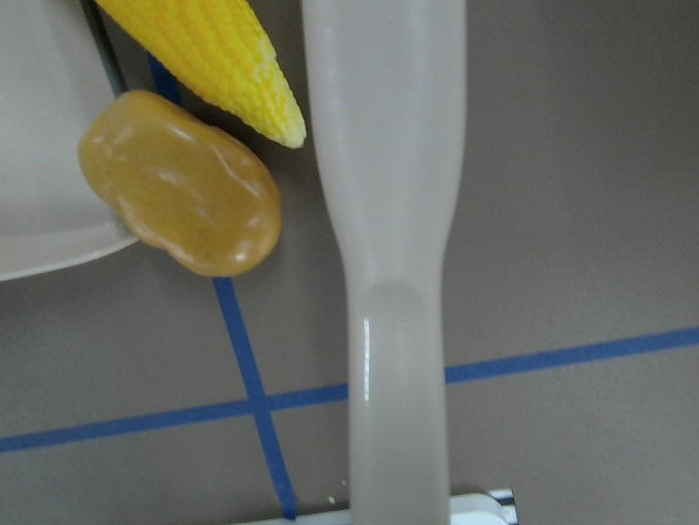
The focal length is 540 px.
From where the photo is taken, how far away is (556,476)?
305mm

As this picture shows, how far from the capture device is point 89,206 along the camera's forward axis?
0.898ft

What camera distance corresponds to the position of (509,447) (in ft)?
0.988

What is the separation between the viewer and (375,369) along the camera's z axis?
0.136 m

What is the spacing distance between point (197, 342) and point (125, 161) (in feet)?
0.377

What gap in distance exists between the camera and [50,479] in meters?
0.329

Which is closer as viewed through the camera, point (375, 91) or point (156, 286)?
point (375, 91)

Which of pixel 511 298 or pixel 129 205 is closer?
pixel 129 205

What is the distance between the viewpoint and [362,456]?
13.5cm

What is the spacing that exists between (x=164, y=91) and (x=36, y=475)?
0.805 feet

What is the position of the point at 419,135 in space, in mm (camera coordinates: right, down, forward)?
(18, -33, 142)

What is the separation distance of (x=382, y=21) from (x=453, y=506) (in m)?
0.265

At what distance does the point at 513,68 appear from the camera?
24.3 centimetres

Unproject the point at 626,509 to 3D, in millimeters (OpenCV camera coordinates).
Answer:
(159, 141, 309)

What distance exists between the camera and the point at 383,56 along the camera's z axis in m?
0.143

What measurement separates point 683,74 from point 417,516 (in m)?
0.223

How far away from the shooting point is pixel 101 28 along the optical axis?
24.9cm

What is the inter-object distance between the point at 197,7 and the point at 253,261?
0.332 ft

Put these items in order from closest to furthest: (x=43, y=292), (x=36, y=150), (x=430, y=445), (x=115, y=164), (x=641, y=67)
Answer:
(x=430, y=445)
(x=115, y=164)
(x=641, y=67)
(x=36, y=150)
(x=43, y=292)

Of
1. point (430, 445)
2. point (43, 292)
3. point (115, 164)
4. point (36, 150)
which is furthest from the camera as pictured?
point (43, 292)

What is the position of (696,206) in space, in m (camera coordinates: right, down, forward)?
(0.164, -0.026, 0.256)

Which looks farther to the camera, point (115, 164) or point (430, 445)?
point (115, 164)

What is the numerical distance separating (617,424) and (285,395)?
0.597 ft
